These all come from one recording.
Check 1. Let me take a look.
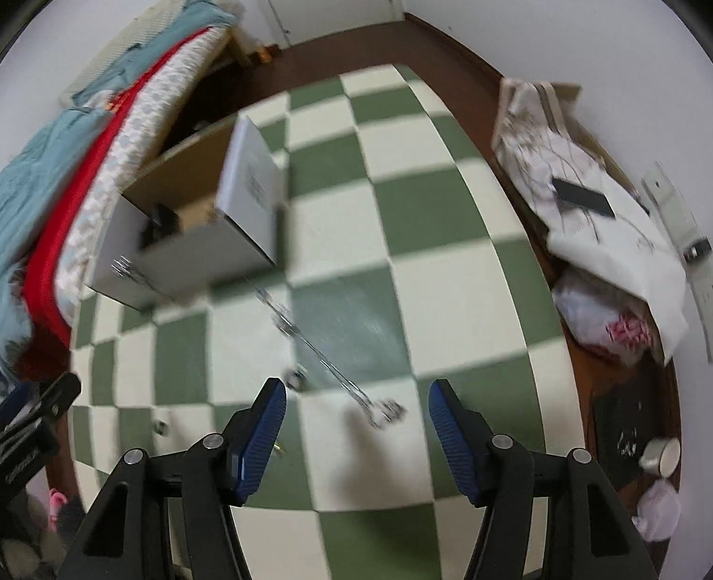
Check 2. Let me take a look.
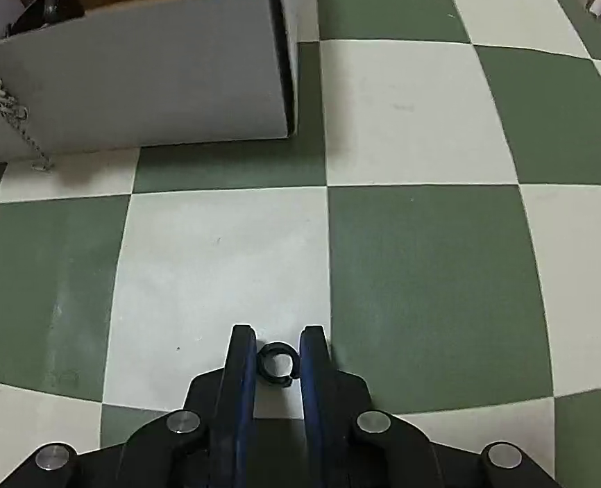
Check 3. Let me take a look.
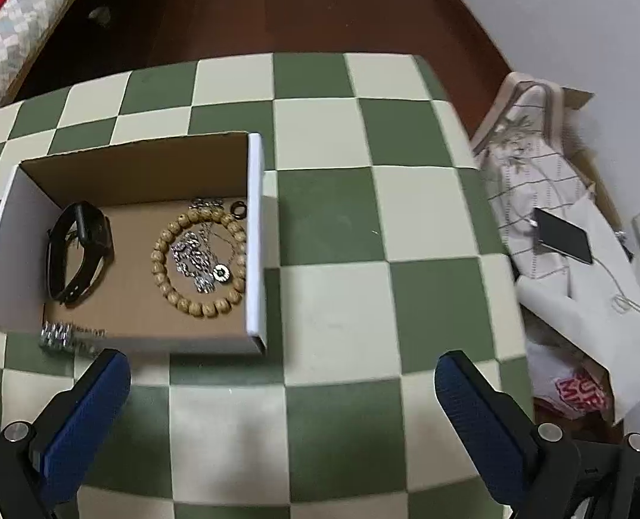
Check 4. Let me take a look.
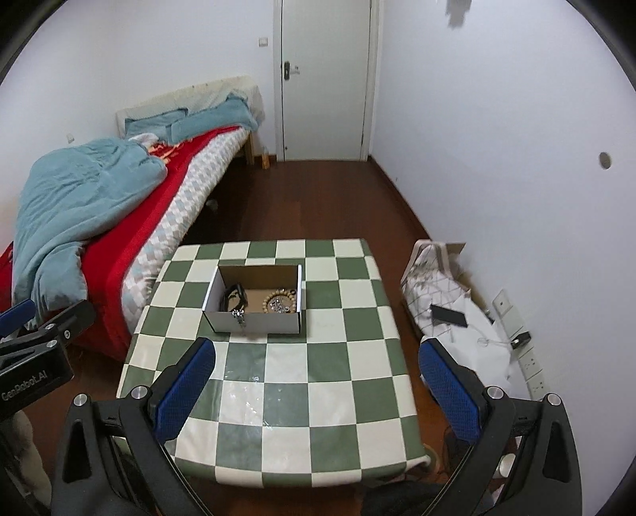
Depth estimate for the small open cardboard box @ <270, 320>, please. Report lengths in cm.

Approx. 43.3 cm.

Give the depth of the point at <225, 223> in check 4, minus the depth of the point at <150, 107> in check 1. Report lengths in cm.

93.4 cm.

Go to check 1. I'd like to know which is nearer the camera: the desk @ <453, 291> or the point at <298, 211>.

The desk @ <453, 291>.

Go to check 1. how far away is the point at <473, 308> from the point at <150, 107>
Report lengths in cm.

Approx. 98.7 cm.

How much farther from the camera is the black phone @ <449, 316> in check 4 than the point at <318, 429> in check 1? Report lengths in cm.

60.9 cm.

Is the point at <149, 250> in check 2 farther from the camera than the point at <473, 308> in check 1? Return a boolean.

False

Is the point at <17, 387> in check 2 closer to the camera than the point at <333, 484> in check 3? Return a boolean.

True

